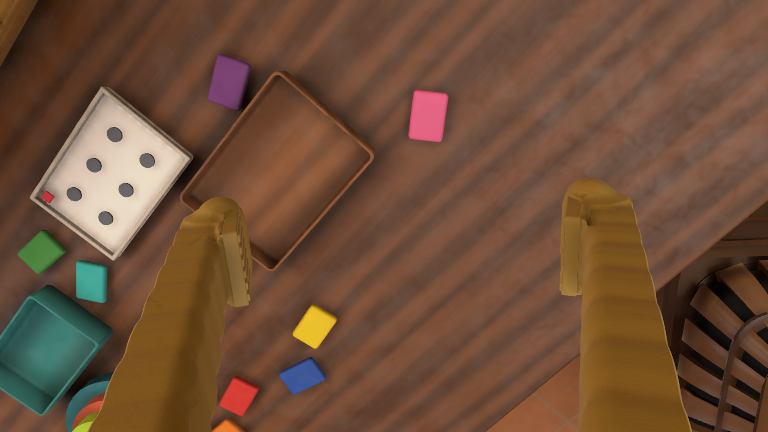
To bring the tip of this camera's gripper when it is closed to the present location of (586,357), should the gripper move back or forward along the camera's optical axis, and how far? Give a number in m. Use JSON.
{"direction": "back", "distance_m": 0.124}

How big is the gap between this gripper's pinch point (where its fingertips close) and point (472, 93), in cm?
43.9

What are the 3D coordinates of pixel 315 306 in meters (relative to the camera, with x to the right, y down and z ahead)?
(-0.099, 0.131, 0.728)

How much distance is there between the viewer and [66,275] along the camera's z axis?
29.48 inches

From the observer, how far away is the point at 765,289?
3.250ft

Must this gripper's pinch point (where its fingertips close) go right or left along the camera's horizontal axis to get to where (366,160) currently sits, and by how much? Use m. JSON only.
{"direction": "left", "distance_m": 0.031}

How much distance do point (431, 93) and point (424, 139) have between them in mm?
58

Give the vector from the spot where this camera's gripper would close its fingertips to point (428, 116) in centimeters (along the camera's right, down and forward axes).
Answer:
(4.8, -13.1, 39.6)

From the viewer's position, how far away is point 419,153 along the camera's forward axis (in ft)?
2.156

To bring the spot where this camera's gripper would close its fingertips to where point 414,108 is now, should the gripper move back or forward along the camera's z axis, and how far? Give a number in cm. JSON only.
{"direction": "forward", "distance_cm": 39.5}

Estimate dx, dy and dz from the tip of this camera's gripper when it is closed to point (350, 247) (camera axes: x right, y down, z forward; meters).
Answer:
(-0.055, 0.038, 0.471)

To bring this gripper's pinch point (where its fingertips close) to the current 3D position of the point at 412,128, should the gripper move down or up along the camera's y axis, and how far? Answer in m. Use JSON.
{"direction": "up", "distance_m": 0.117}

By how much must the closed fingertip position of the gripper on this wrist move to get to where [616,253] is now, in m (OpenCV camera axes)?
(0.064, 0.006, -0.078)

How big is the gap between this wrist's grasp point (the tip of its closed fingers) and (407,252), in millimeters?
471

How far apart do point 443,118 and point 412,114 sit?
39 millimetres

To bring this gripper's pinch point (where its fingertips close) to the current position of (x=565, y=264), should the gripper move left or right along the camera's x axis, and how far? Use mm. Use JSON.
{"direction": "right", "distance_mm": 61}

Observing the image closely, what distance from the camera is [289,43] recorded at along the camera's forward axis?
62.5 centimetres

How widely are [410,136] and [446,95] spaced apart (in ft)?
0.221

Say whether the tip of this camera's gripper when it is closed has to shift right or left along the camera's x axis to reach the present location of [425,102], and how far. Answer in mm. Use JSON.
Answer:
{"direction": "right", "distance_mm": 43}

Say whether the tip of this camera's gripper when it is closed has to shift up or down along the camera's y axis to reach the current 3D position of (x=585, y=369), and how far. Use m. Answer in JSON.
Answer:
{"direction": "down", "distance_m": 0.026}
